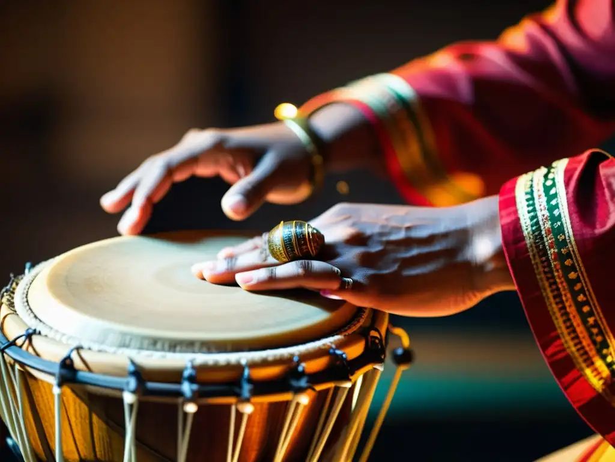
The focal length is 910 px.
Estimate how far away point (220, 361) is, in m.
0.49
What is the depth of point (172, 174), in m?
0.67
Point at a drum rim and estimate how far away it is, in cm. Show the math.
Pixel: (174, 349)
Edge pixels: (14, 304), (351, 331)
Size in pixels = sqrt((351 - 14)**2 + (331 - 304)**2) = 338 px
True size ~ 18.8 cm
Distance from the camera = focal length * true size / size in pixels = 910 * 18.8 / 338 = 50.6 cm
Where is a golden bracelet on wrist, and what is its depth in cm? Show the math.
Pixel: (305, 139)
Edge pixels: (286, 103), (324, 180)
Size in pixels = sqrt((324 - 286)**2 + (180 - 103)**2) = 86 px
True size ~ 6.9 cm
Distance from the camera = focal length * true size / size in pixels = 910 * 6.9 / 86 = 73.0 cm
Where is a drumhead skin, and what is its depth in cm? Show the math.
Pixel: (170, 301)
Edge pixels: (29, 284), (349, 321)
Size in pixels = sqrt((349 - 29)**2 + (321 - 284)**2) = 322 px
True size ~ 19.0 cm
Distance from the camera = focal length * true size / size in pixels = 910 * 19.0 / 322 = 53.7 cm
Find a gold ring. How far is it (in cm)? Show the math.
Pixel: (293, 240)
Edge pixels: (266, 243), (324, 238)
Size in pixels = sqrt((324 - 266)**2 + (243 - 238)**2) = 58 px
True size ~ 3.5 cm
Distance from the camera = focal length * true size / size in pixels = 910 * 3.5 / 58 = 54.9 cm
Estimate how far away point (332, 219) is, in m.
0.59
